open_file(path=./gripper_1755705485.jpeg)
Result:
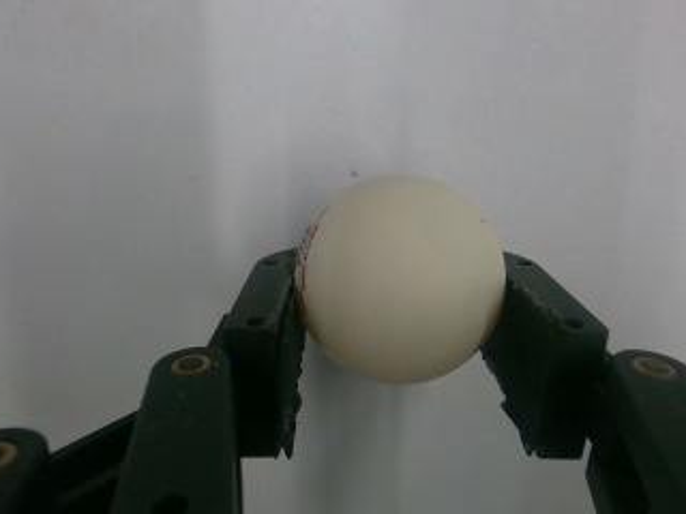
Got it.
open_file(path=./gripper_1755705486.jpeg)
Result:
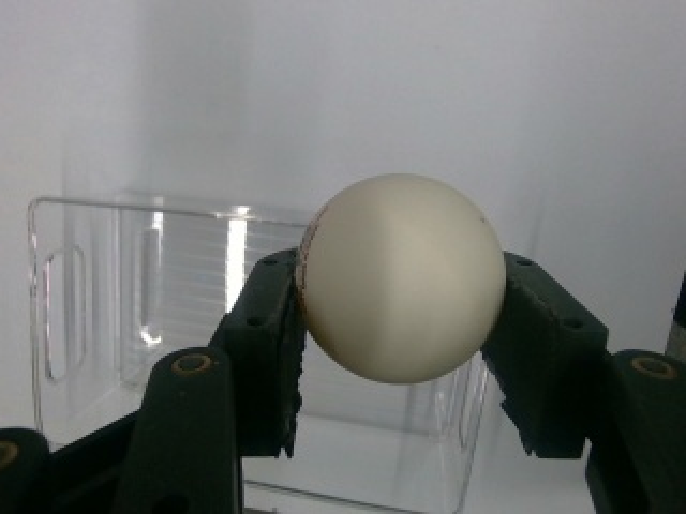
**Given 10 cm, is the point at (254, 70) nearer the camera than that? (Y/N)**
N

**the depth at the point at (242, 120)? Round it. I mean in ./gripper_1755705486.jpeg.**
31 cm

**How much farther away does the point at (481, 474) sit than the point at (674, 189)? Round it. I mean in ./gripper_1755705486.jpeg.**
6 cm

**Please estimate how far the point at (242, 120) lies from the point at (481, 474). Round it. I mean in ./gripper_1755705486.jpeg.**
30 cm

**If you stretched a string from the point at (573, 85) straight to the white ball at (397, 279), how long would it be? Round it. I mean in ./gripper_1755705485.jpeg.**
9 cm

